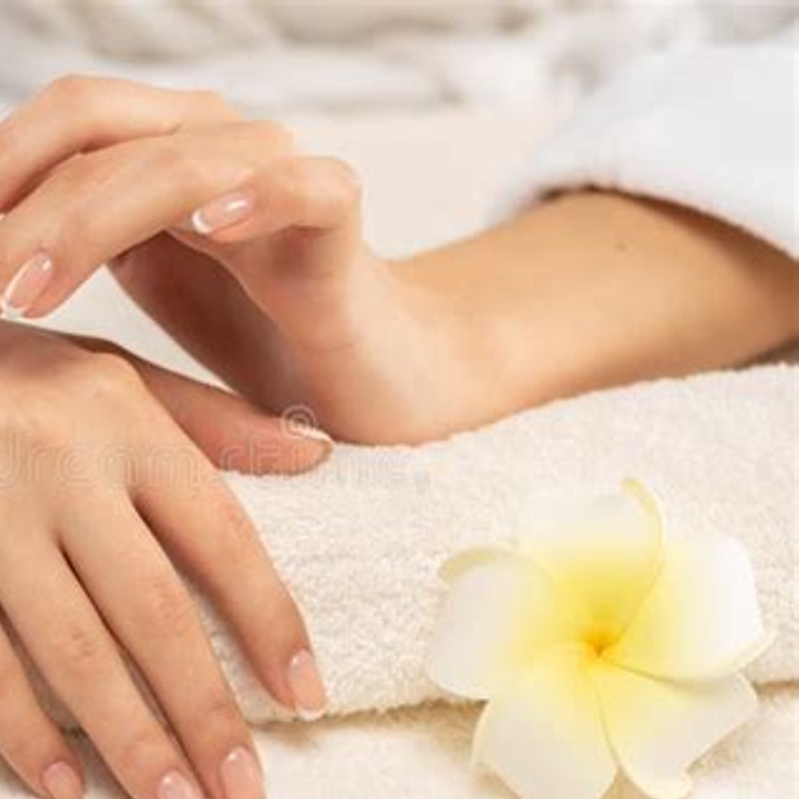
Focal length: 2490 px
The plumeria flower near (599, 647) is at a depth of 0.499 m.
